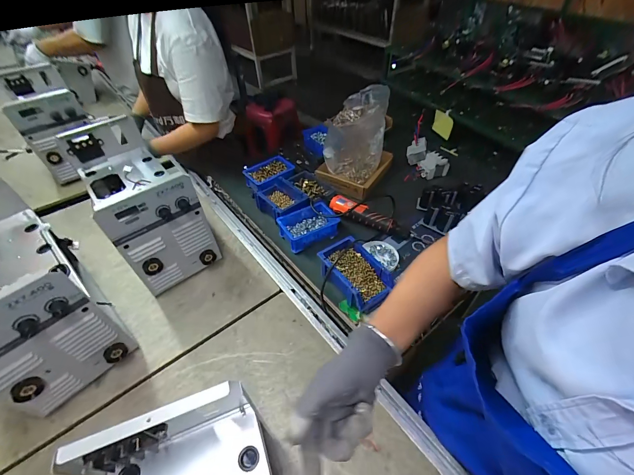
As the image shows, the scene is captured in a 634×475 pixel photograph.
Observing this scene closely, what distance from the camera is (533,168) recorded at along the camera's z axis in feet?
0.776

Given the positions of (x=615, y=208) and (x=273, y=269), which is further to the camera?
(x=273, y=269)

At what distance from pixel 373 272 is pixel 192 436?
0.445m

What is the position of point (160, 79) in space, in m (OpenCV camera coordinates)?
(-0.462, -0.468, 0.886)

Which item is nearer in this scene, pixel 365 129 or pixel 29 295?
pixel 29 295

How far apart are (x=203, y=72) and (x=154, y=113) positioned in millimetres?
320

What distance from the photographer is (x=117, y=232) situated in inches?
22.31

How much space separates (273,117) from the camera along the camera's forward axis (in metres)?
2.102

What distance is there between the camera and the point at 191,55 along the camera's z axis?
0.768 meters

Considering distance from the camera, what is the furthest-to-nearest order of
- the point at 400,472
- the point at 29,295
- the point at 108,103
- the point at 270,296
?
1. the point at 108,103
2. the point at 270,296
3. the point at 400,472
4. the point at 29,295

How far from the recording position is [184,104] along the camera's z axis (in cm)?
88.2

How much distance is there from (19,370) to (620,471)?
2.323ft

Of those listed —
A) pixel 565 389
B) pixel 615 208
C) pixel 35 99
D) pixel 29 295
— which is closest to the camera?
pixel 615 208

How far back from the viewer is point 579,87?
87.3 centimetres

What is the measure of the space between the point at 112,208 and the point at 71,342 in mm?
237

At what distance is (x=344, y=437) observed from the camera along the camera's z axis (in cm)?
31.1

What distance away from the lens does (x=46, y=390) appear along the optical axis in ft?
1.683

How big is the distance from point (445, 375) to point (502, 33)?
1.291m

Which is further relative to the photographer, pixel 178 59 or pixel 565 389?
pixel 178 59

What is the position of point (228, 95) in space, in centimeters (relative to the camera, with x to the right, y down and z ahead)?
(-29.9, -48.1, 101.3)

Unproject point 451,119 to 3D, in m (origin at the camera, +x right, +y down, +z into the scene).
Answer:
(0.542, -0.476, 1.211)

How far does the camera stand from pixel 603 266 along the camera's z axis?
18.7 cm

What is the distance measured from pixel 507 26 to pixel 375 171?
0.818 metres
